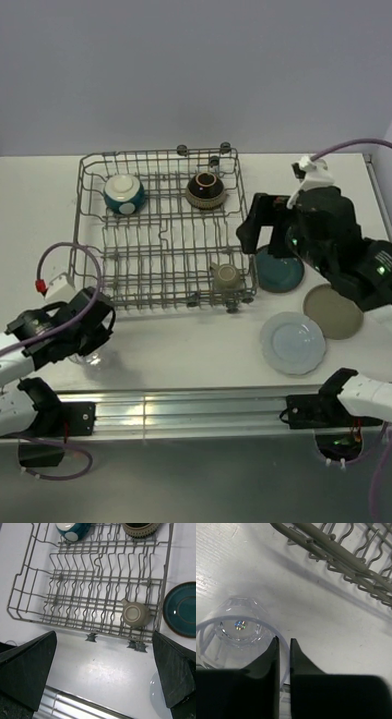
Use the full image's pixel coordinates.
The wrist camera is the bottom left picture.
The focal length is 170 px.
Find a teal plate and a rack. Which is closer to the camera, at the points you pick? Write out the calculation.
Teal plate: pixel (193, 609), depth ≈ 41.3 cm
Rack: pixel (98, 590), depth ≈ 50.8 cm
Depths: 41.3 < 50.8
Closer to the camera: teal plate
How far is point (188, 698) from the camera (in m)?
0.08
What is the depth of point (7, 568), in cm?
66.0
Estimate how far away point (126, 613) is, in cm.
40.8
